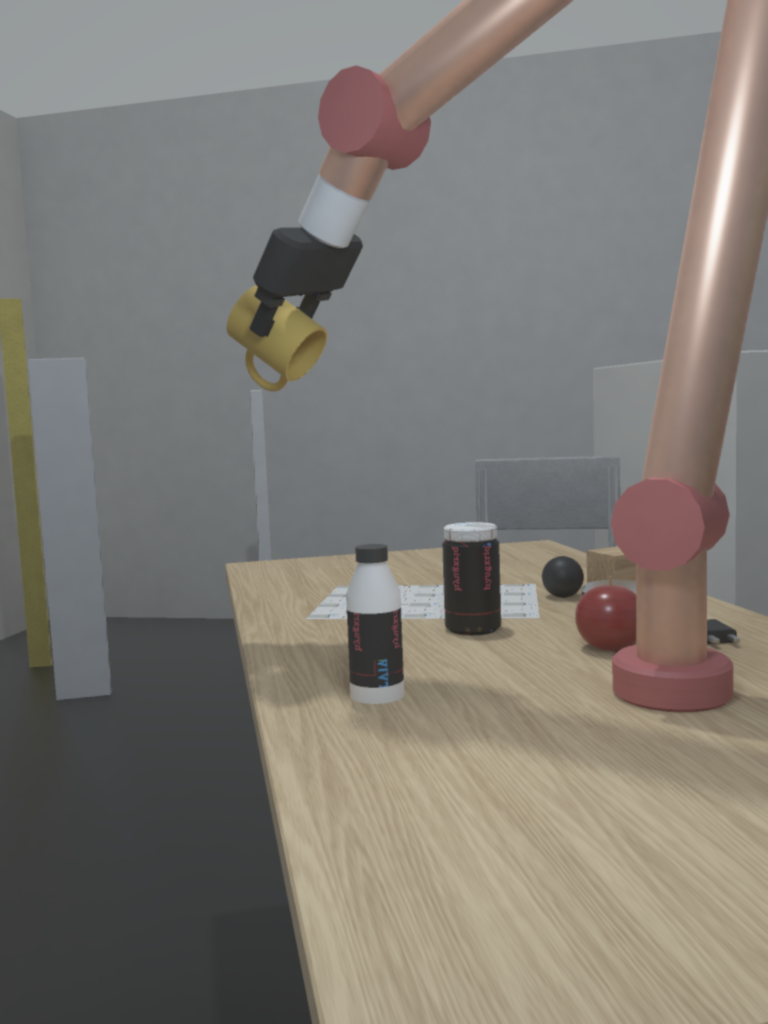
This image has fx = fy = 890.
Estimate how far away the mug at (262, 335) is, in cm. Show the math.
Physical size ≈ 11.1 cm
Edges: (230, 312), (309, 369)
Size in the image = √((309 - 230)² + (369 - 312)²) = 97 px
Distance from the camera = focal length · physical size / size in the image = 890 · 11.1 / 97 = 101.8 cm
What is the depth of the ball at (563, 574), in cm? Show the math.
Physical size ≈ 5.5 cm
Edges: (563, 556), (563, 597)
Size in the image = 597 - 556 = 41 px
Distance from the camera = focal length · physical size / size in the image = 890 · 5.5 / 41 = 119.4 cm
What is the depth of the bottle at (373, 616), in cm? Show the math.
Physical size ≈ 14.4 cm
Edges: (371, 544), (377, 703)
Size in the image = √((377 - 371)² + (703 - 544)²) = 159 px
Distance from the camera = focal length · physical size / size in the image = 890 · 14.4 / 159 = 80.6 cm
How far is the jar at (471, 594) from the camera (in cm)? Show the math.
Physical size ≈ 12.9 cm
Edges: (470, 523), (473, 635)
Size in the image = √((473 - 470)² + (635 - 523)²) = 112 px
Distance from the camera = focal length · physical size / size in the image = 890 · 12.9 / 112 = 102.5 cm
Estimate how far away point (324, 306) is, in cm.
417.5
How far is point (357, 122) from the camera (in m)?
0.85
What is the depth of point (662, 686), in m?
0.76
